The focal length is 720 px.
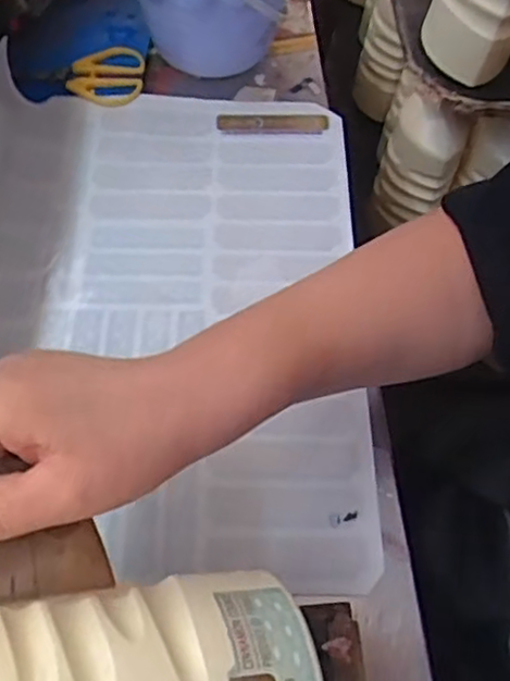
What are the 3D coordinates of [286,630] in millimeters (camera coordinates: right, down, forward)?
(13, 119, 303)

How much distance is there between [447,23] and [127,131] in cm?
28.3

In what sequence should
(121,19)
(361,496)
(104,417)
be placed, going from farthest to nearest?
1. (121,19)
2. (361,496)
3. (104,417)

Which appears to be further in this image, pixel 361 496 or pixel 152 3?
pixel 152 3

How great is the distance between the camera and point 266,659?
0.954ft

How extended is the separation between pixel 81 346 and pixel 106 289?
0.045m

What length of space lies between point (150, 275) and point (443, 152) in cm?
33.5

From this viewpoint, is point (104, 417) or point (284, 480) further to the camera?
point (284, 480)

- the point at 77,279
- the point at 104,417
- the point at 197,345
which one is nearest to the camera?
the point at 104,417

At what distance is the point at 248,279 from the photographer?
518 mm

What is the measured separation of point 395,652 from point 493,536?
8.5cm

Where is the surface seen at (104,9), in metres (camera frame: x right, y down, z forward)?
(-0.144, -0.318, 0.667)

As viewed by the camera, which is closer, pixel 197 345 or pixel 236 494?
pixel 197 345

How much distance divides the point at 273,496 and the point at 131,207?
0.818ft

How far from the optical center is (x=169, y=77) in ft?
2.064

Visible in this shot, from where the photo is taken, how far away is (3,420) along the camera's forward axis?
0.274 meters

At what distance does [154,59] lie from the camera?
632mm

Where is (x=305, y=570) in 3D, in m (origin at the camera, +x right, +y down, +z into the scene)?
(0.028, 0.132, 0.422)

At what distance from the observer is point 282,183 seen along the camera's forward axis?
0.565m

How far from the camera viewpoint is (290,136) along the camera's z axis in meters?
0.588

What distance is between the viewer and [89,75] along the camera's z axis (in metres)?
0.604

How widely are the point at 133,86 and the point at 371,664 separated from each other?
0.470 metres

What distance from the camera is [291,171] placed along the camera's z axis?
22.49 inches
